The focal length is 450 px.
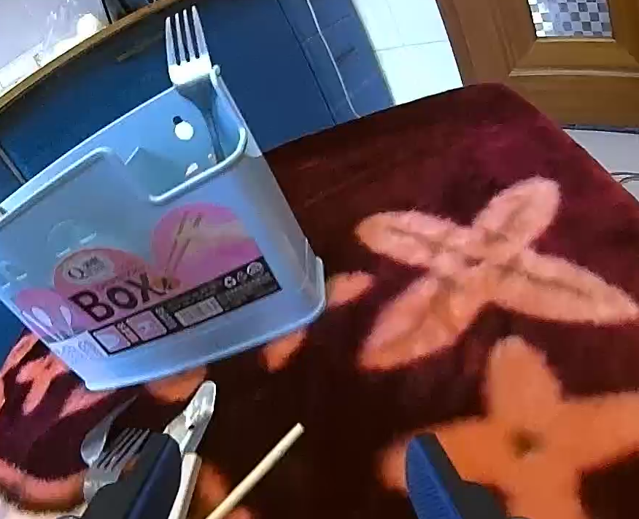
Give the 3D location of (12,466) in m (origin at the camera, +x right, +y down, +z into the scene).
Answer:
(-0.221, 0.141, 0.239)

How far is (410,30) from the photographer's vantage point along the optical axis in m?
1.40

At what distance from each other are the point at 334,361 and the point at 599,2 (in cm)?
140.7

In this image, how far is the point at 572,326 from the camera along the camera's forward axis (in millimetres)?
176

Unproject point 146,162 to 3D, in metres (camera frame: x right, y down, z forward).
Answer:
(-0.100, -0.060, 0.246)

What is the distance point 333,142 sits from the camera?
0.43 m

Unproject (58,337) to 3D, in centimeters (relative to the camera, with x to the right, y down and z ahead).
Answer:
(-16.8, 4.6, 25.0)

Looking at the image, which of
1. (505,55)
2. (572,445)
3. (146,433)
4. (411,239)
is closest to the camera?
(572,445)

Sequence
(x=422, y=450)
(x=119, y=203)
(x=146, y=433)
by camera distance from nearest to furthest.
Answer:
(x=422, y=450), (x=119, y=203), (x=146, y=433)

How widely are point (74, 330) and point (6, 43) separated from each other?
1242 millimetres

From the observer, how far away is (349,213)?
1.059 ft

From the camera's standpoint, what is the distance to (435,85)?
151.3 cm

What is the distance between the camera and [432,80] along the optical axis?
1505 millimetres

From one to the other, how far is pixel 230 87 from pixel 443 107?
2.435ft

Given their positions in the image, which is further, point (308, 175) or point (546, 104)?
point (546, 104)

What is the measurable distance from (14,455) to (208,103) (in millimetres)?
278

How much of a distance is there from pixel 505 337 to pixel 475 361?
19 millimetres

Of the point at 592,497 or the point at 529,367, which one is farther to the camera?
the point at 529,367

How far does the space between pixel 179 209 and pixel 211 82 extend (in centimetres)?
7.1

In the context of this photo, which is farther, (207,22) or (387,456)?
(207,22)

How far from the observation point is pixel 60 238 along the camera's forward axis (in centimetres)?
20.4

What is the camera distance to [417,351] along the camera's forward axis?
0.667ft

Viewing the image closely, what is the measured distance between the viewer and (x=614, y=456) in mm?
121
